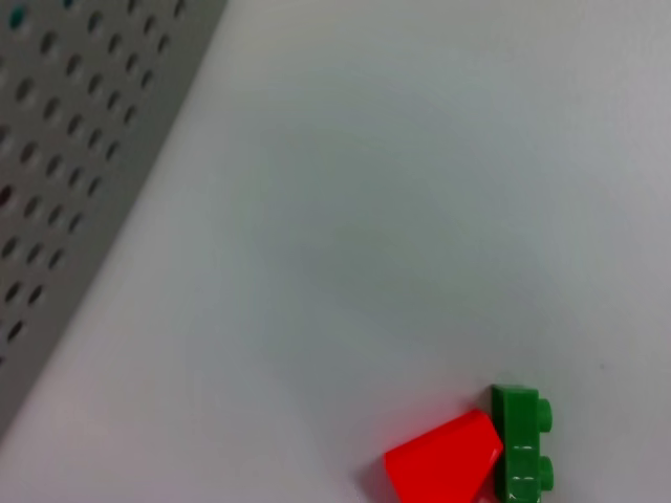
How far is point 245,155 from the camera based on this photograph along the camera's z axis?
0.648ft

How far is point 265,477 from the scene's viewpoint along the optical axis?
0.185 metres

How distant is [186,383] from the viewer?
0.190 meters

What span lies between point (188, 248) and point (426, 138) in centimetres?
8.0

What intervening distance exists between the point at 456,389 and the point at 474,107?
8.4cm

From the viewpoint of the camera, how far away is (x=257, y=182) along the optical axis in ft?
0.643

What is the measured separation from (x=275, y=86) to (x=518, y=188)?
0.264ft

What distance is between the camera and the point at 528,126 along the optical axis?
193 mm

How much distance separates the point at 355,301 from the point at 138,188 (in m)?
0.074

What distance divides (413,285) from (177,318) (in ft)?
0.234

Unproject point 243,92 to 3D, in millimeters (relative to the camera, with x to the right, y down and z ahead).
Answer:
(-27, -51, 200)

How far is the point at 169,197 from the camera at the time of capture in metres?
0.197

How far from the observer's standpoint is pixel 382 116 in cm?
19.6

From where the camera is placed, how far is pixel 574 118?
19.2 cm

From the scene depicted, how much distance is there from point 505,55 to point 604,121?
0.116 feet

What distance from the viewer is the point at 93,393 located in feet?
0.629

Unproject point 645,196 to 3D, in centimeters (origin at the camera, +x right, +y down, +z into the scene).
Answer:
(9.2, -1.7, 18.8)

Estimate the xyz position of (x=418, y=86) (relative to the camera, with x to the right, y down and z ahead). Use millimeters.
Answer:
(28, -52, 197)
